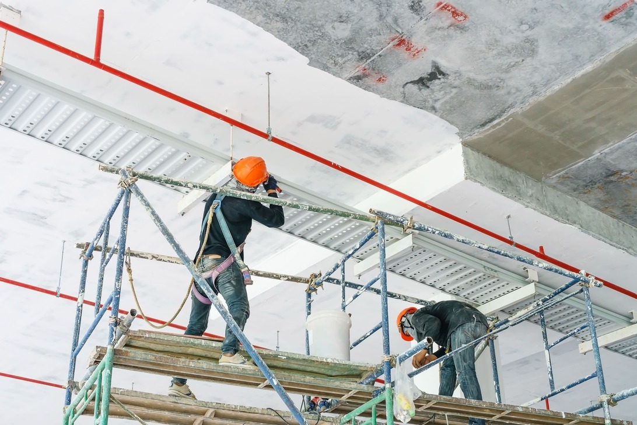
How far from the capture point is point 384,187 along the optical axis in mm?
8258

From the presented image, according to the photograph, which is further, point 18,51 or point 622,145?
point 622,145

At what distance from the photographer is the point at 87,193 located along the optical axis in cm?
830

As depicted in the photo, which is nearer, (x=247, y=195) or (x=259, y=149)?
(x=247, y=195)

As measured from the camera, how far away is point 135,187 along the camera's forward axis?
5.73 meters

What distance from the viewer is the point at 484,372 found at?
9.33 meters

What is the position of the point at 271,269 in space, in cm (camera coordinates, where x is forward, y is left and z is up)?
(940, 57, -69)

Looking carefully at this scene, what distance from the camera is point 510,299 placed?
30.5ft

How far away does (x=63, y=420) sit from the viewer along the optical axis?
582 cm

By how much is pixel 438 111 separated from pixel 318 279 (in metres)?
2.08

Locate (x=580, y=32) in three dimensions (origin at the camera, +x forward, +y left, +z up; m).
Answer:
(6.67, -2.25, 1.54)

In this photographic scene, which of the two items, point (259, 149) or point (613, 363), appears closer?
point (259, 149)

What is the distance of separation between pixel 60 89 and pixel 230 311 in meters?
2.24

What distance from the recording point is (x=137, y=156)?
7.00 meters

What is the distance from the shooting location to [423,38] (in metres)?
6.73

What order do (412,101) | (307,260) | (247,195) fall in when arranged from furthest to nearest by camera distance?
(307,260) → (412,101) → (247,195)

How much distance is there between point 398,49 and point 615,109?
230 cm

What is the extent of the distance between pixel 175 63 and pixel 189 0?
750 mm

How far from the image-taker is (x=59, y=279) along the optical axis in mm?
9445

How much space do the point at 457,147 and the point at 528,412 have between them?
267cm

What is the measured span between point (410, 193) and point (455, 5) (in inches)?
90.9

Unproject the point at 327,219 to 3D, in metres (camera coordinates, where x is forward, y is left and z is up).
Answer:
(7.74, -0.09, -0.07)

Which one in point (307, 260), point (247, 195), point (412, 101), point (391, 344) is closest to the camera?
point (247, 195)
